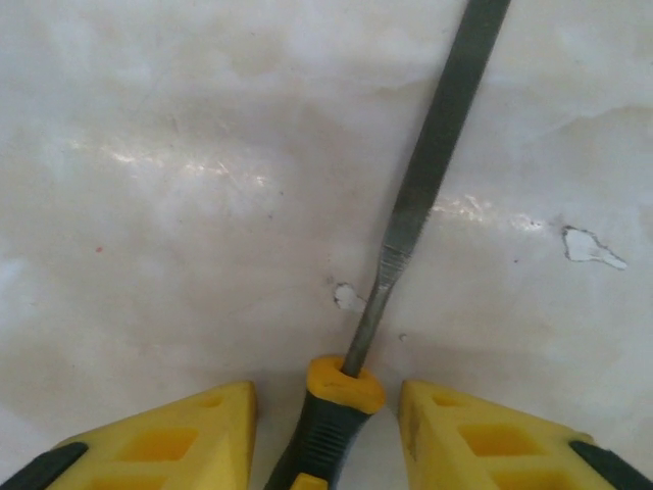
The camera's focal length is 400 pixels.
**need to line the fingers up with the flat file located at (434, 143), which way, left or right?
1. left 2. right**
2

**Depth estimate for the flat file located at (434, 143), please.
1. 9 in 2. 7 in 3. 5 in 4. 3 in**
4

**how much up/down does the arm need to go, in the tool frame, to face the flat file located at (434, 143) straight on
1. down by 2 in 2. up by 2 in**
2

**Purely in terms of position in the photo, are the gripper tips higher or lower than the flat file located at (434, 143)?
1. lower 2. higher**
1

